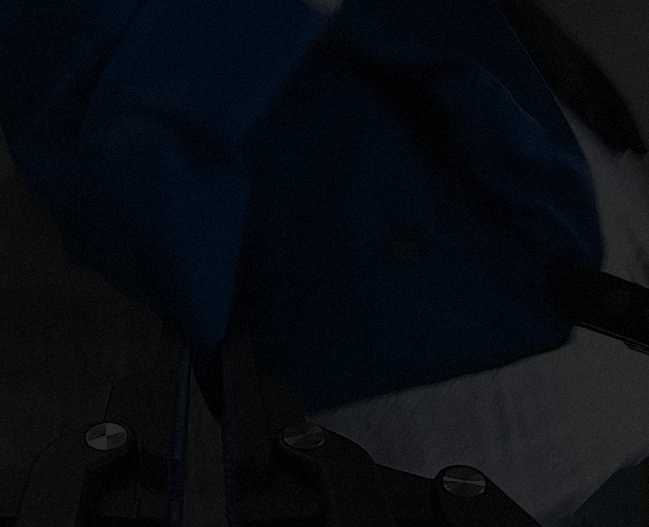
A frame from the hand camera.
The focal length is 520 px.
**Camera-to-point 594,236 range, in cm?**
about 17 centimeters

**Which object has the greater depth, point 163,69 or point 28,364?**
point 28,364

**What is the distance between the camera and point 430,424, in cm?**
about 23 centimeters

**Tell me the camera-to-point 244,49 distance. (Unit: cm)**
about 14 centimeters

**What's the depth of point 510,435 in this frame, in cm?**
about 25 centimeters

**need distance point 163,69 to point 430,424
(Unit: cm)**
about 18 centimeters

